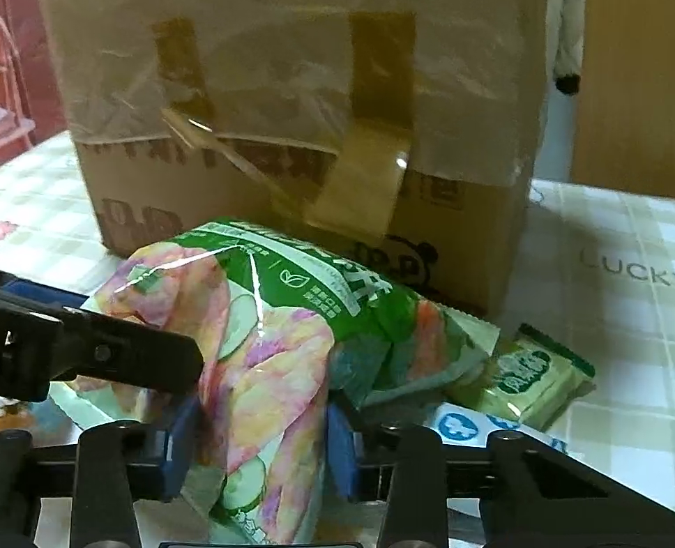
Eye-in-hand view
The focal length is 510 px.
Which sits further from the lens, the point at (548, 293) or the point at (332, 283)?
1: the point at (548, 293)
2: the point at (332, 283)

1

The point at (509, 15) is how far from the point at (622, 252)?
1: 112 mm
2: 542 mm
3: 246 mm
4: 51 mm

3

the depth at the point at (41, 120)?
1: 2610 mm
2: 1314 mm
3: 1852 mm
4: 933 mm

4

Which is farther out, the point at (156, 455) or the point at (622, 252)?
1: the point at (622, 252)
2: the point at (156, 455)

1

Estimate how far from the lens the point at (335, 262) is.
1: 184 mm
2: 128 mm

1

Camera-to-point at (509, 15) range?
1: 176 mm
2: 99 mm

1

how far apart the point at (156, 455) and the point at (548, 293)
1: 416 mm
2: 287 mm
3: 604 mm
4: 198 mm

2

